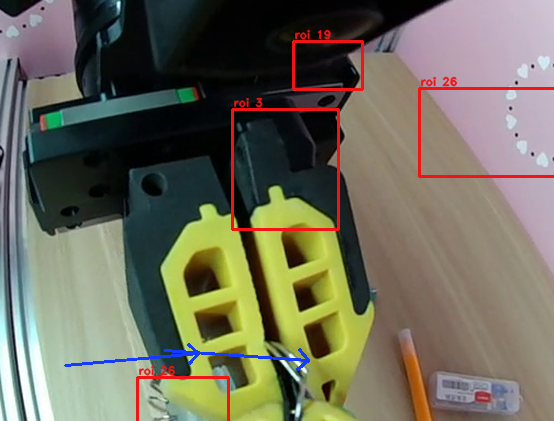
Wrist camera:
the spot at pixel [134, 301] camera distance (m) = 0.104
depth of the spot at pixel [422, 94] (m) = 0.834
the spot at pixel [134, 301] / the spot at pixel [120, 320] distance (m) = 0.381
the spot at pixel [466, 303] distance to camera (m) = 0.561
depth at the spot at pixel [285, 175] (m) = 0.114
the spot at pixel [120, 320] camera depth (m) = 0.450
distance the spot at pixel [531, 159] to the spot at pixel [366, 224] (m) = 0.318
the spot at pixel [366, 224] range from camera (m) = 0.606
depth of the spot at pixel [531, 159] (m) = 0.666
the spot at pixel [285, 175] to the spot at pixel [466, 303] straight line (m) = 0.526
